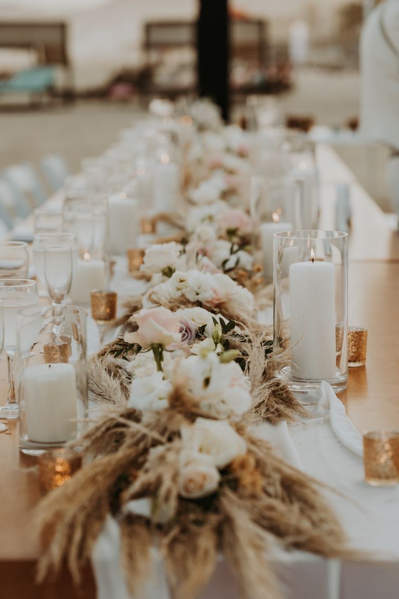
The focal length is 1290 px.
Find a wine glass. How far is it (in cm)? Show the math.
Location: (57, 282)
Opposite edges: (57, 339), (59, 245)
Apparent size = √((59 − 57)² + (339 − 245)²) = 94 px
True size ≈ 14.7 cm
Depth = focal length × true size ÷ apparent size = 1290 × 14.7 ÷ 94 = 201.7 cm
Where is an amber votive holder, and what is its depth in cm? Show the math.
Location: (381, 457)
Opposite edges: (380, 430), (382, 486)
Apparent size = √((382 − 380)² + (486 − 430)²) = 56 px
True size ≈ 6.4 cm
Depth = focal length × true size ÷ apparent size = 1290 × 6.4 ÷ 56 = 147.4 cm
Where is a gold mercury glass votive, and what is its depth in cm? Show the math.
Location: (57, 468)
Opposite edges: (39, 483), (75, 451)
Apparent size = √((75 − 39)² + (483 − 451)²) = 48 px
True size ≈ 5.4 cm
Depth = focal length × true size ÷ apparent size = 1290 × 5.4 ÷ 48 = 145.1 cm
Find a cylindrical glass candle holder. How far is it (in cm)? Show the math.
Location: (312, 308)
Opposite edges: (308, 230), (314, 389)
Apparent size = √((314 − 308)² + (389 − 230)²) = 159 px
True size ≈ 22.0 cm
Depth = focal length × true size ÷ apparent size = 1290 × 22.0 ÷ 159 = 178.5 cm
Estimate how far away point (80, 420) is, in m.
1.532
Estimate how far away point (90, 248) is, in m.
2.449
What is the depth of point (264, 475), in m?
1.437
